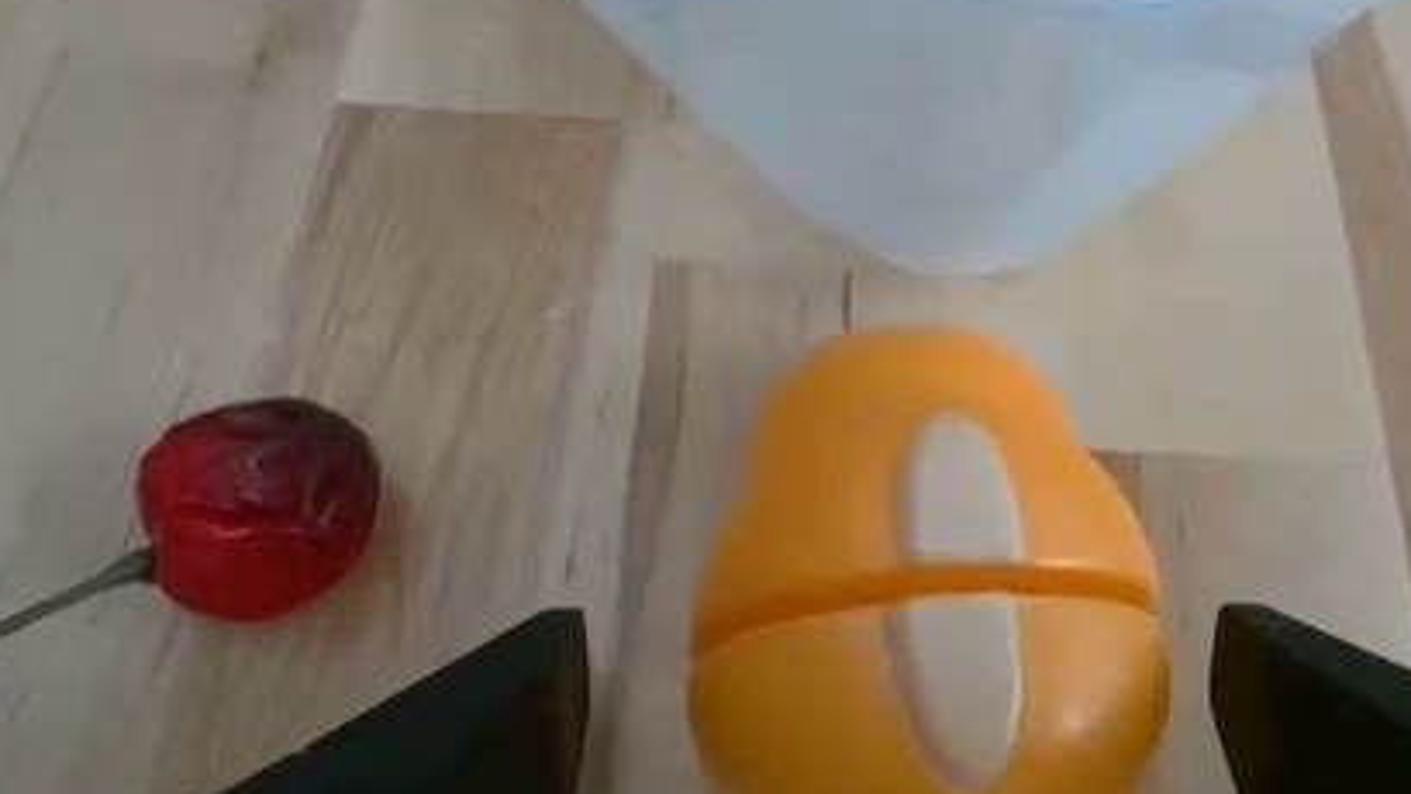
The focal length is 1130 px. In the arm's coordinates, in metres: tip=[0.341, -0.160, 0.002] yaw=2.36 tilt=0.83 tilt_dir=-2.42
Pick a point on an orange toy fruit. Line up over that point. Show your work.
Orange toy fruit: pixel (929, 695)
Going straight down, the gripper lands at: (917, 652)
Offset right in the picture ≈ -0.003 m
Offset up in the picture ≈ -0.010 m
Picture right, in the arm's axes = (cos(yaw), sin(yaw)) = (cos(2.36), sin(2.36)) = (-0.710, 0.704)
Picture up, in the arm's axes = (-sin(yaw), cos(yaw)) = (-0.704, -0.710)
Move = offset right * picture right + offset up * picture up = -0.003 * (-0.710, 0.704) + (-0.010) * (-0.704, -0.710) = (0.009, 0.005) m
Target = tip + move = (0.341, -0.160) + (0.009, 0.005) = (0.350, -0.155) m
Distance to move = sqrt(0.009^2 + 0.005^2) = 0.010 m
Lined up to begin with (within 0.02 m)? 0.010 < 0.02, so yes
